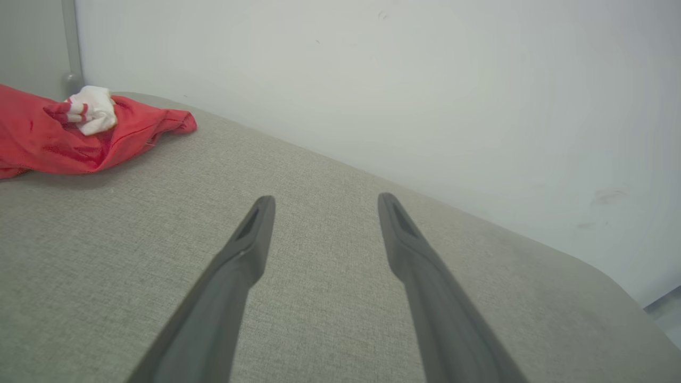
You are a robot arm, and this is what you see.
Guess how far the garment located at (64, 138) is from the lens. Roughly 0.205 meters.
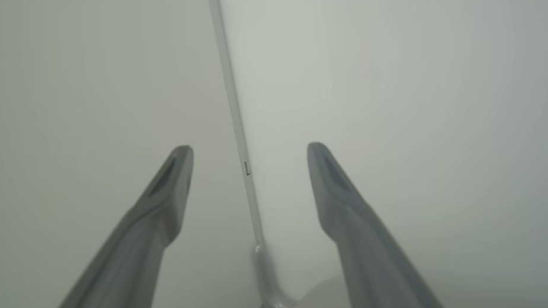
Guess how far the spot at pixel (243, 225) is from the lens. Roughly 0.736 meters.
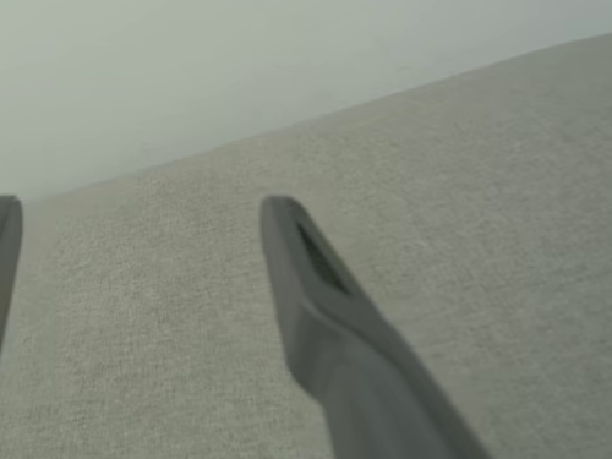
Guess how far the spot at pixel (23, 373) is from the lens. Roughly 0.293 meters.
